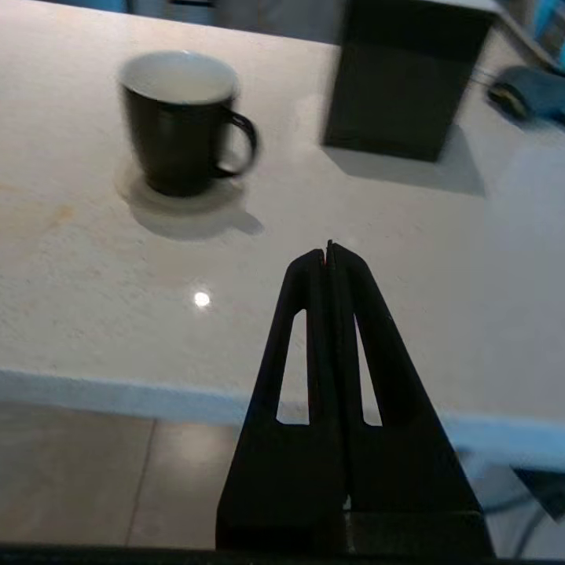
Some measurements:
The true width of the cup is 0.080 metres.
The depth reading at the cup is 0.357 metres.
